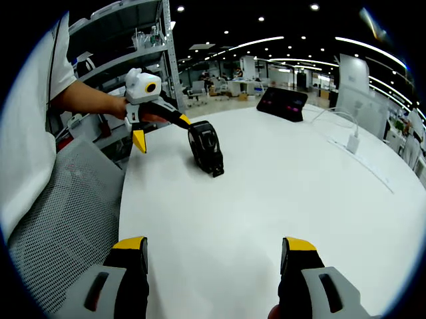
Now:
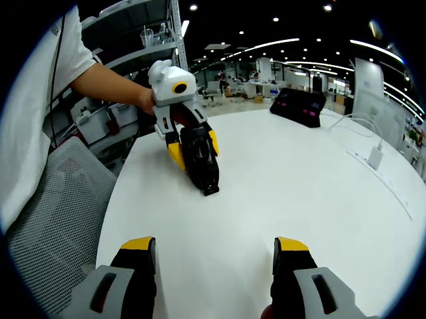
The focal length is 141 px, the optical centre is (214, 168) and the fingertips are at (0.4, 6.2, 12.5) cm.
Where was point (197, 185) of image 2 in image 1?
[205, 170]
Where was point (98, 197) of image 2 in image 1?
[107, 191]
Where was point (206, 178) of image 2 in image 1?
[213, 163]
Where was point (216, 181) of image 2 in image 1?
[221, 165]
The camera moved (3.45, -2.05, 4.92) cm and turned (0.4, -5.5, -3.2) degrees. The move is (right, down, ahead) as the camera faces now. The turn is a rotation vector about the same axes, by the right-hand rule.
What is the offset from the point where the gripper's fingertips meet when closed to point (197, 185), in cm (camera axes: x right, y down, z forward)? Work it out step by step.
Same point in image 1: (205, 170)
Lens distortion: small
With the camera's turn undone = (205, 170) rotated by (-0.4, 5.5, 3.2) degrees = (218, 171)
Disparity in x = 218 - 197 = 21 px
Pixels from centre = 218 - 214 = 4 px
Depth = (focal length * move right - pixels from centre * move ahead) / disparity = (141 * 3.45 - 4 * 4.92) / 21 = (486.45 - 19.68) / 21 = 466.77 / 21 = 22.2 cm
Right of the camera = (x - centre x) * depth / focal length = (197 - 214) * 22.2 / 141 = -2.7 cm
Down from the camera = (y - centre y) * depth / focal length = (185 - 168) * 22.2 / 141 = 2.7 cm
Offset = (right, down, depth) - fingertips = (-2.7, 2.7, 22.2) - (0.4, 6.2, 12.5) = (-3.1, -3.5, 9.7) cm
Between the fingers? no
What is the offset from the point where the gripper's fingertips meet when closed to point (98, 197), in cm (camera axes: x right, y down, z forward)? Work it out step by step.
Same point in image 1: (107, 191)
Lens distortion: too large to triangulate
Depth by eye: about 21.3 cm
Right of the camera: about -23.8 cm
Down from the camera: about 5.8 cm
Offset = (right, down, depth) - fingertips = (-23.8, 5.8, 21.3) - (0.4, 6.2, 12.5) = (-24.2, -0.4, 8.8) cm
Between the fingers? no
